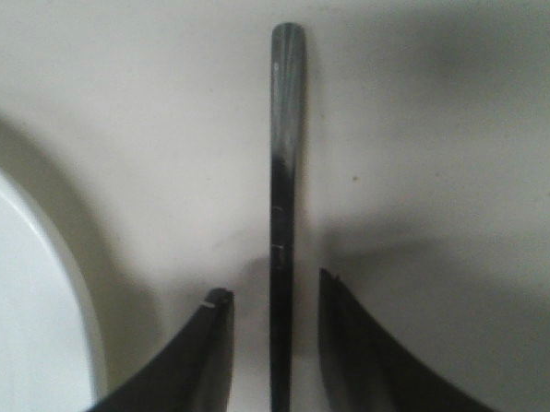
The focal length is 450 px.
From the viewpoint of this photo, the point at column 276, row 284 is 13 cm away.
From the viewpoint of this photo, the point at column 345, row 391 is 9 cm away.
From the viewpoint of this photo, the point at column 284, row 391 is 14 cm away.
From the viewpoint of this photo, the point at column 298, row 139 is 14 cm away.
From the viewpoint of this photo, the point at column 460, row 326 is 13 cm away.
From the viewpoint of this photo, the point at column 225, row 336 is 10 cm away.
